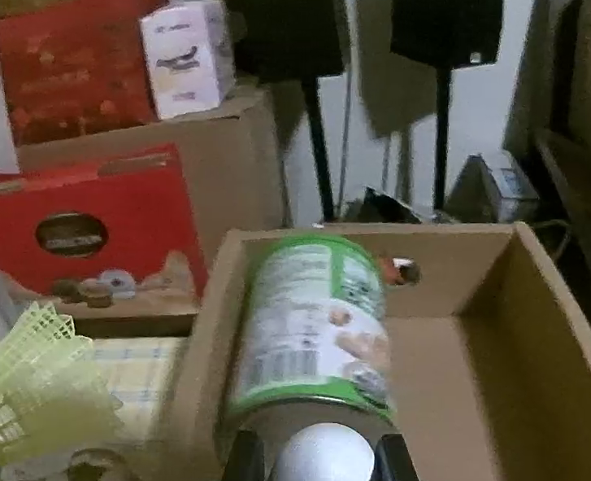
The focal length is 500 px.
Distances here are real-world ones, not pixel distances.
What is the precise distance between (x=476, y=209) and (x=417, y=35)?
40.7cm

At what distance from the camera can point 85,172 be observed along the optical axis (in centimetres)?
62.2

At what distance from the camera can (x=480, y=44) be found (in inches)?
30.21

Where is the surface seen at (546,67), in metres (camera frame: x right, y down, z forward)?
(0.488, -0.362, 0.868)

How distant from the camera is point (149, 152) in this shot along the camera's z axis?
649mm

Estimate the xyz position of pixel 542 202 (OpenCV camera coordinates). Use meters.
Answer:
(0.423, -0.077, 0.791)

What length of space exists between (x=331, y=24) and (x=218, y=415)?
0.582 metres

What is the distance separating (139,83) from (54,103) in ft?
0.429

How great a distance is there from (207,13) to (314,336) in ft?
1.815

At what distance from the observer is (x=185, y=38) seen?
0.645 metres

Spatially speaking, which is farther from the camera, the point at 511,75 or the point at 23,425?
the point at 511,75

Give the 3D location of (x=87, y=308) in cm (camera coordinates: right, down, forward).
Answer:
(-32.0, 9.6, 71.7)

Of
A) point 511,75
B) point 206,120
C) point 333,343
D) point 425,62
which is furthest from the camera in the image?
point 511,75

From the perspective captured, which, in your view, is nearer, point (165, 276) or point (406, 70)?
point (165, 276)

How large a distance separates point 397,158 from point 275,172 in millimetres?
330

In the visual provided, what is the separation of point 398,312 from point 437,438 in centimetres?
12.5

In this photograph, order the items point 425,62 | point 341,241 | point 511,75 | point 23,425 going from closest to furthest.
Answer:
1. point 23,425
2. point 341,241
3. point 425,62
4. point 511,75

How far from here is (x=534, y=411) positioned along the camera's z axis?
0.997ft

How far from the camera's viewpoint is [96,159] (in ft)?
2.141

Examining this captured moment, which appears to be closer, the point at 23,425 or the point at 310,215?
the point at 23,425

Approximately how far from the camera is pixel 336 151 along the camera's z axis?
3.521 ft

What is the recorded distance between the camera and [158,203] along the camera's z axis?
2.046 ft

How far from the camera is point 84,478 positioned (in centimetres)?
26.1
